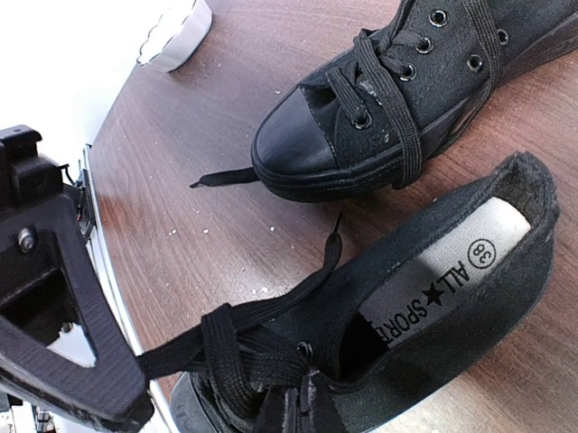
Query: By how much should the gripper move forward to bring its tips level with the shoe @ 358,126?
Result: approximately 8.0 cm
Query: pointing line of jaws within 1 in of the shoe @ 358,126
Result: no
